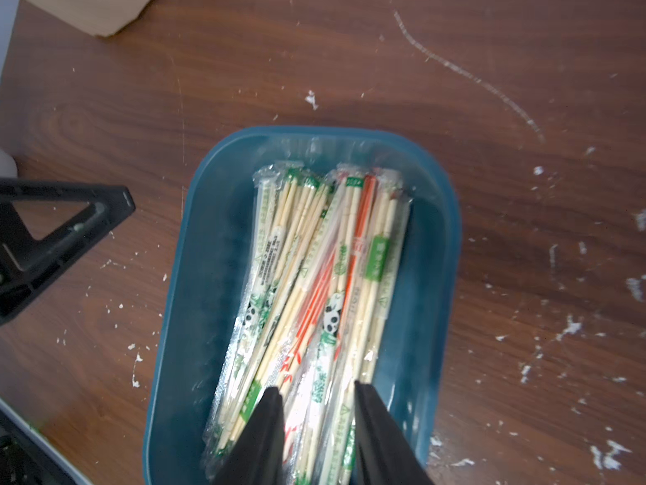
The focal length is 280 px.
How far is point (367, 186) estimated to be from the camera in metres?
0.20

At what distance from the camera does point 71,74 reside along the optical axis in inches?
13.91

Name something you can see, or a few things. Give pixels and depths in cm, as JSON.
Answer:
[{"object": "box", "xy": [185, 295], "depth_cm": 19.0}]

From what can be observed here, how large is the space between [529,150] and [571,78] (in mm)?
53

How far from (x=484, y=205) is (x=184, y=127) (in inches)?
11.36

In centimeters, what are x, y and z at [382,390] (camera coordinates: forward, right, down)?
(20.5, 4.2, 10.0)

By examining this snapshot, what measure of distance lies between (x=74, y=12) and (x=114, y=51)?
6.4 cm

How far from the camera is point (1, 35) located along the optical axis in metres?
0.39

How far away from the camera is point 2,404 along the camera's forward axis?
30.3 centimetres

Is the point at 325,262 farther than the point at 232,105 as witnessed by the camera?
No

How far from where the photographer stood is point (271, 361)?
20.9 cm

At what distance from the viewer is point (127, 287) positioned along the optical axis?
0.914 feet

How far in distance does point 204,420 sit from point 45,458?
229mm

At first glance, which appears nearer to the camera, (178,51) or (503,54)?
(503,54)

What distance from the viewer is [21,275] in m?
0.13

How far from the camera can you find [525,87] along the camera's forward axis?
0.688 ft

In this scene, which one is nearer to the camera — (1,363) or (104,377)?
(104,377)

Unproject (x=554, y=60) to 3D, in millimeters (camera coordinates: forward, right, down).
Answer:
(208, 160, -118)
